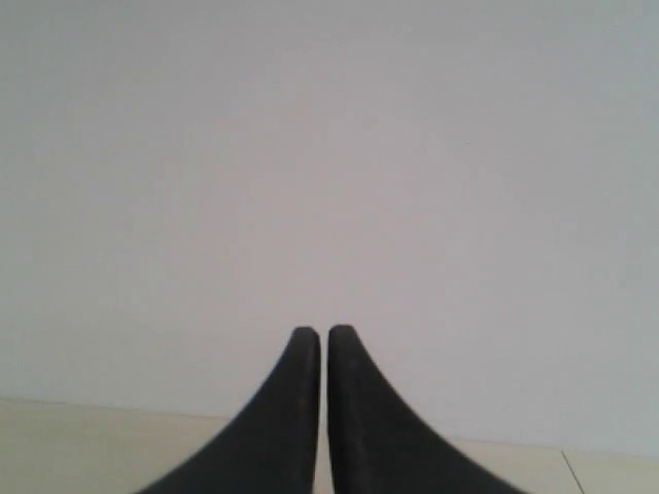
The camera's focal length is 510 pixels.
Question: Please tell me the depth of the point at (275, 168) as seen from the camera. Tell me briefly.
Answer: The depth of the point at (275, 168) is 79.3 centimetres.

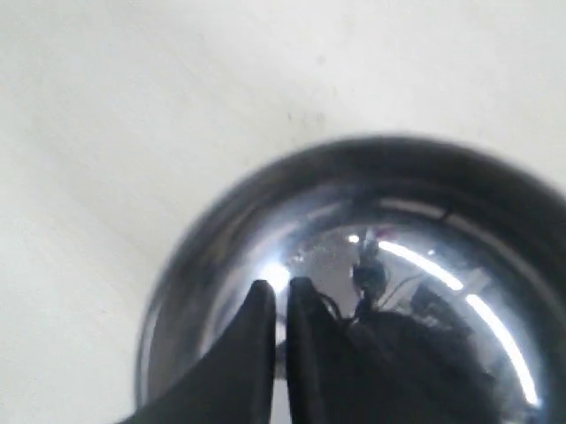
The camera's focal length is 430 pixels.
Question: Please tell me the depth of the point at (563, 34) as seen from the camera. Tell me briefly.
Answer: The depth of the point at (563, 34) is 19.5 centimetres.

